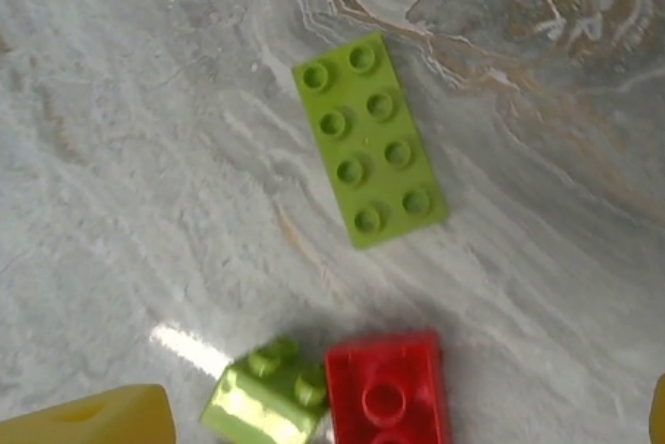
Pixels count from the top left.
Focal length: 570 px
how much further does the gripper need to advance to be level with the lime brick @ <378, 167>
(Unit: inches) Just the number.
3.8
